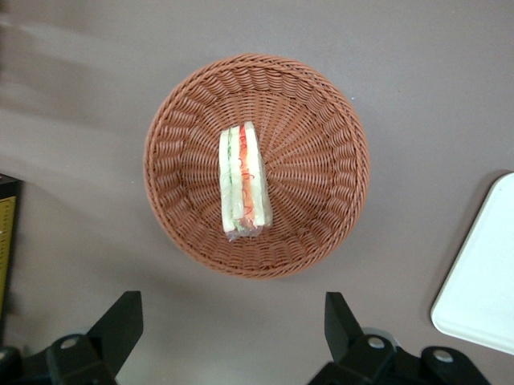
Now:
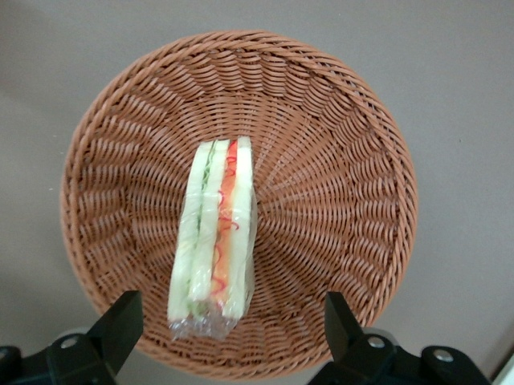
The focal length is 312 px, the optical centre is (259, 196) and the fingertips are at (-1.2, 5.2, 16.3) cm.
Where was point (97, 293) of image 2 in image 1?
[178, 237]
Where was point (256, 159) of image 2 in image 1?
[259, 134]
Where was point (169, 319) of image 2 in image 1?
[225, 231]
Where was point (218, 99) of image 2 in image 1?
[227, 100]
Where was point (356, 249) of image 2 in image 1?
[339, 181]
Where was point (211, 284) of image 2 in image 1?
[244, 209]
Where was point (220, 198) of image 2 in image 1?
[240, 162]
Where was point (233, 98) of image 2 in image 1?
[236, 97]
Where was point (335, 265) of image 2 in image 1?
[327, 195]
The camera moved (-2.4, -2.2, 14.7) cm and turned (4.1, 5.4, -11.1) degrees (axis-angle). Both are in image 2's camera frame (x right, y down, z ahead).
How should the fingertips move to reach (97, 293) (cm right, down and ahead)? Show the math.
In image 1: (178, 237)
Lens distortion: small
Corrected for the turn = (178, 237) rotated by (-4.1, -5.4, 11.1) degrees = (136, 241)
Parallax in y = 241 - 293 = -52 px
Pixels from centre = 241 - 196 = 45 px
Depth = (focal length × move down - pixels from centre × move ahead) / parallax = (312 × (-2.2) - 45 × 14.7) / (-52) = (-686.4 - 661.5) / (-52) = -1347.9 / (-52) = 25.9 cm
Right of the camera = (x - centre x) × depth / focal length = (97 - 259) × 25.9 / 312 = -13.4 cm
Down from the camera = (y - centre y) × depth / focal length = (293 - 196) × 25.9 / 312 = 8.1 cm
From the fingertips = (right, down, depth) - fingertips = (-13.4, 8.1, 25.9) - (-1.2, 5.2, 16.3) = (-12.2, 2.9, 9.6) cm
Between the fingers? no
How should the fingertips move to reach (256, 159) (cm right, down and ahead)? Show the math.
In image 1: (259, 134)
Lens distortion: small
Corrected for the turn = (259, 134) rotated by (-4.1, -5.4, 11.1) degrees = (240, 155)
Parallax in x = 240 - 256 = -16 px
Pixels from centre = 240 - 259 = -19 px
Depth = (focal length × move right - pixels from centre × move ahead) / parallax = (312 × (-2.4) - (-19) × 14.7) / (-16) = (-748.8 - (-279.3)) / (-16) = -469.5 / (-16) = 29.3 cm
Right of the camera = (x - centre x) × depth / focal length = (256 - 259) × 29.3 / 312 = -0.3 cm
Down from the camera = (y - centre y) × depth / focal length = (159 - 196) × 29.3 / 312 = -3.5 cm
From the fingertips = (right, down, depth) - fingertips = (-0.3, -3.5, 29.3) - (-1.2, 5.2, 16.3) = (0.9, -8.7, 13.0) cm
Between the fingers? no
